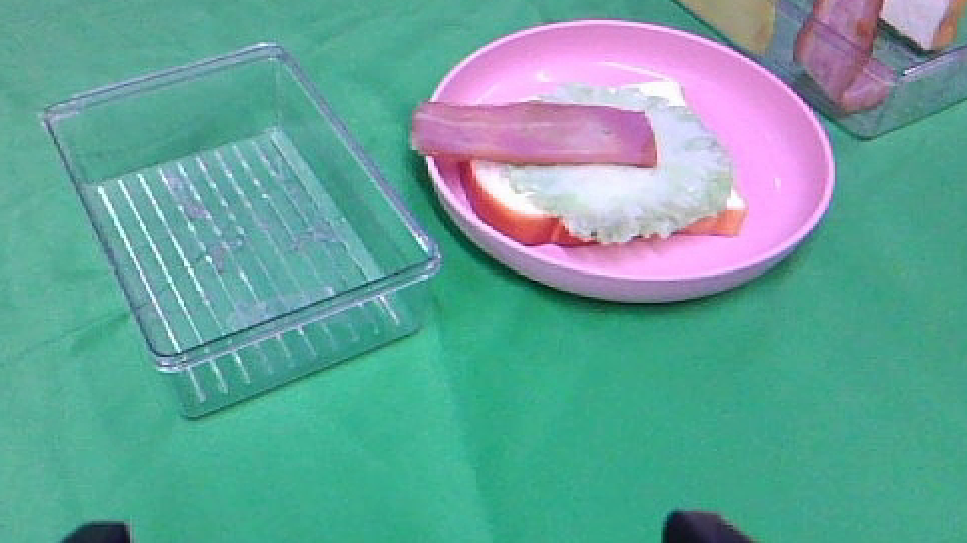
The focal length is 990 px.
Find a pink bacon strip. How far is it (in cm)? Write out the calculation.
Location: (531, 131)
Edge pixels: (413, 129), (653, 136)
Size in pixels = √((653 − 413)² + (136 − 129)²) = 240 px
Real size ≈ 12.4 cm
Distance = focal length × real size ÷ size in pixels = 990 × 12.4 ÷ 240 = 51.1 cm
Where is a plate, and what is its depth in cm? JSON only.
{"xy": [771, 135], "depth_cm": 54.3}
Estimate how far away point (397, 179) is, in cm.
53.9
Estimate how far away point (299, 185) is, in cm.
53.6
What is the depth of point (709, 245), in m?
0.501
